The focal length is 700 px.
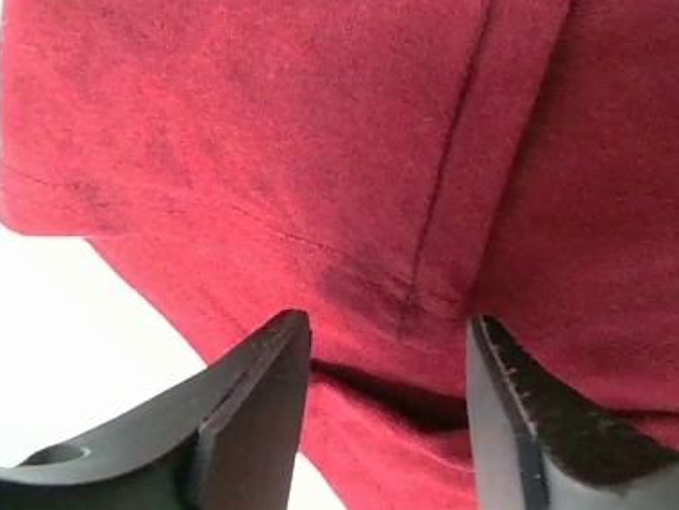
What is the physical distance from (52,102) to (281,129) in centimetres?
4.7

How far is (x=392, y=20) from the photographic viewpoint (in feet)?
0.33

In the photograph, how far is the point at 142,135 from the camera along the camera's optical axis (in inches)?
5.57

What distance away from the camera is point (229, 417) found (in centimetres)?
9.0

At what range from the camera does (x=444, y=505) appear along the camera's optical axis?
225 millimetres

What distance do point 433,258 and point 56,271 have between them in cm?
14.2

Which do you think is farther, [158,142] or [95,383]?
[95,383]

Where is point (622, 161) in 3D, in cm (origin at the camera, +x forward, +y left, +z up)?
(9.9, -4.1, 1.4)

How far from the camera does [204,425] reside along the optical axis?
0.09 m

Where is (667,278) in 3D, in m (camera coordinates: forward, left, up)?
(0.112, -0.054, -0.004)

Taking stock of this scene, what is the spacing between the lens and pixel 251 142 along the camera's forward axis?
0.13m

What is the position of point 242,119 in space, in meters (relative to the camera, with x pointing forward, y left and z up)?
(0.128, 0.017, 0.024)

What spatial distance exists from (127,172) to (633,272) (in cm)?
10.2

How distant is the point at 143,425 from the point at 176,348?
14.8 cm

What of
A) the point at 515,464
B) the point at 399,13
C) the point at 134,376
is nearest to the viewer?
the point at 515,464

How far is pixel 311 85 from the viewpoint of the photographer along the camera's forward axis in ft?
0.38

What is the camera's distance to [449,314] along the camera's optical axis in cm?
14.5

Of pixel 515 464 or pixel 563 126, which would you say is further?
pixel 563 126

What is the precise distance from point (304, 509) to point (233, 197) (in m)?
0.21

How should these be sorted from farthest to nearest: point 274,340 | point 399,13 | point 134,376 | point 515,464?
point 134,376
point 274,340
point 399,13
point 515,464

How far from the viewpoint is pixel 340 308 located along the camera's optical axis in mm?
159

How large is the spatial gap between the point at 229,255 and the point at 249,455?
3.21 inches

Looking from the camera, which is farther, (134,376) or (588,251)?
(134,376)
